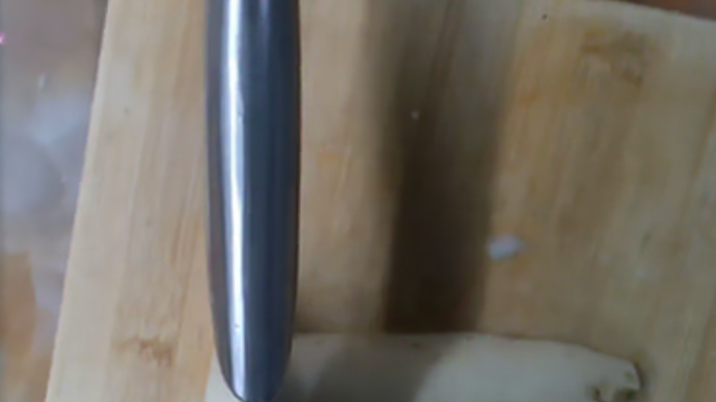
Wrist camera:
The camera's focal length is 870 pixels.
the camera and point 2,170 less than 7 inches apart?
No.

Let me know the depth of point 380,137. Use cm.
26.4

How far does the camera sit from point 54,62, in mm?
272

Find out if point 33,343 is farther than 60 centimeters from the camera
No.

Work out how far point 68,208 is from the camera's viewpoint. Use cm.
27.8

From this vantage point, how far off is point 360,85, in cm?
26.2

